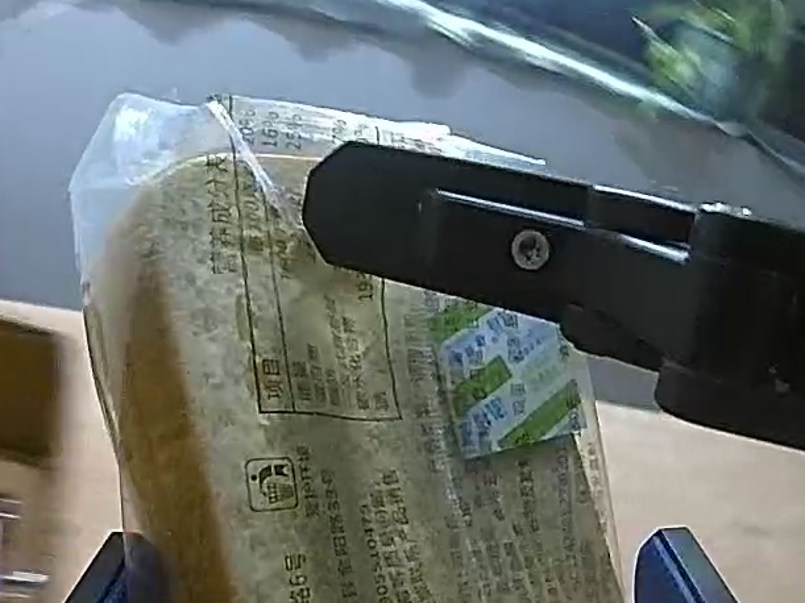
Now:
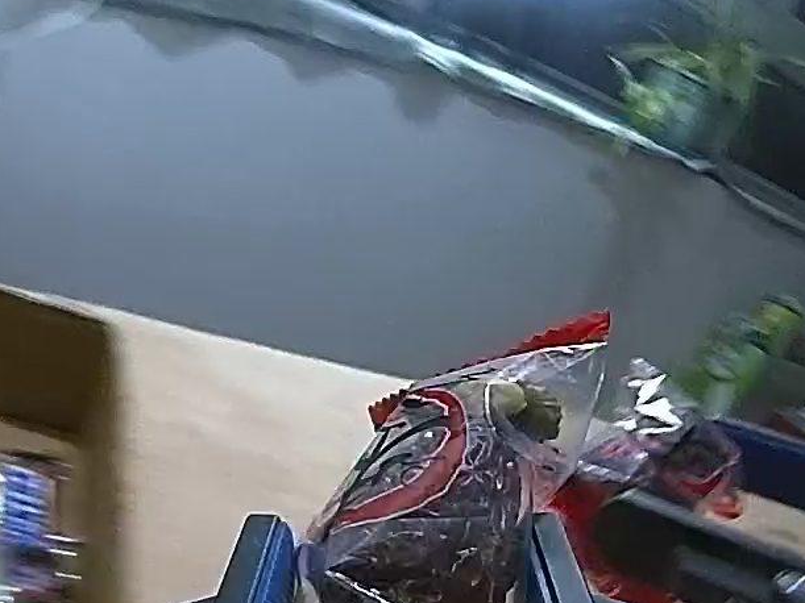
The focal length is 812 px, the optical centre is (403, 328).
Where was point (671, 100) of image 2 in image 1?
[700, 61]
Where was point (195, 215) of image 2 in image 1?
hidden
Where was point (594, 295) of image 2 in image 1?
hidden
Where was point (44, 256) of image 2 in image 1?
[49, 255]
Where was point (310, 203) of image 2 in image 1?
hidden
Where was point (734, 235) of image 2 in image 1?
[772, 200]
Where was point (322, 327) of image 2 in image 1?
hidden
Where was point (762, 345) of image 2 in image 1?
out of view
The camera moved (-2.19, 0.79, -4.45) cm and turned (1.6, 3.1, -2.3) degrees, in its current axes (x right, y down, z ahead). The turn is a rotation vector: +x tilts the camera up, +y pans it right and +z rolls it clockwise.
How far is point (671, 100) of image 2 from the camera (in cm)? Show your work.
In image 1: (700, 61)
Lens distortion: too large to triangulate
Estimated depth ≈ 95.4 cm
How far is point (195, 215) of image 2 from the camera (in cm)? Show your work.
In image 1: hidden, so can't triangulate
Estimated depth ≈ 87.4 cm
